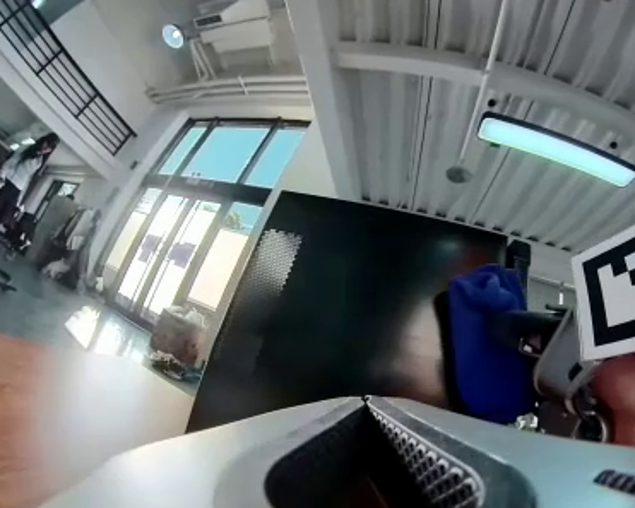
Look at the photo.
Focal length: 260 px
> Check whether the distance from the camera to the spot at pixel (x=252, y=219) is below 200 cm. Return a boolean.
false
> Compare the depth of the spot at pixel (x=272, y=281) and the spot at pixel (x=553, y=242). Which is farther?
The spot at pixel (x=553, y=242) lies farther out.
> Tell me: the spot at pixel (x=178, y=330) or the spot at pixel (x=142, y=281), which is nearer the camera?
The spot at pixel (x=178, y=330) is closest.
> Estimate how far from the lens the spot at pixel (x=565, y=224) is.
Estimated at 210 cm.
> What's the z-distance of the spot at pixel (x=428, y=260) from the camera?
About 31 cm.
